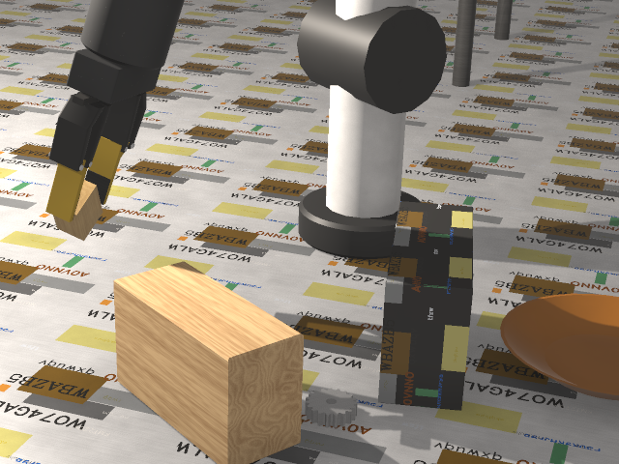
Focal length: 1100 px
### Camera-to-point at (427, 78) range? Report lengths in inches. Digits only.
42

### How do the point at (603, 90) and the gear at (331, 408) compare, which is closer to the camera?
gear at (331, 408)

### Give me the range from the camera to the block at (209, 362). Report lengths in inches. Digits only.
29

### What's the distance to the box at (427, 306) from the camera position? Report lengths in inches. Digits only.
32

### What's the distance to the point at (391, 152) from the camera position? Report lengths in inches. Digits only.
43

### Where along the depth axis is the point at (125, 176), counting from the camera? Report lengths in inches. Digits only.
52

### the point at (379, 279) or the point at (261, 333) nearer to camera
point at (261, 333)

